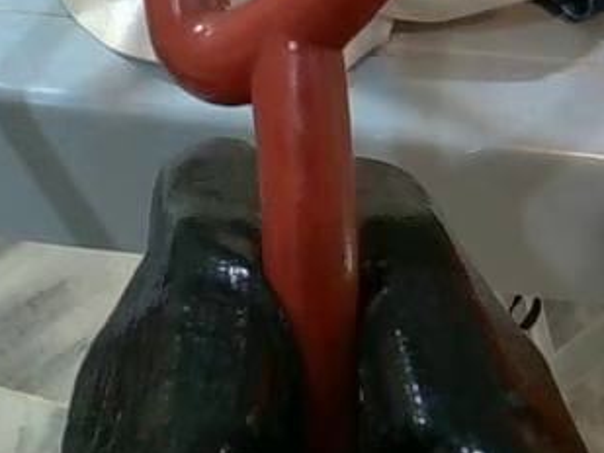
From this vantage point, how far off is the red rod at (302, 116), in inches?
2.5 in
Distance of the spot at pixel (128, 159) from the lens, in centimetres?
17.2 cm
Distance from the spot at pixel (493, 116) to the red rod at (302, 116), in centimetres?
11.2 cm
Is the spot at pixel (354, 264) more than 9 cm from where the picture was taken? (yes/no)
no
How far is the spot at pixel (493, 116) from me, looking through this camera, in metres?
0.167 m
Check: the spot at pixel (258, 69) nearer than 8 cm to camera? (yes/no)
yes
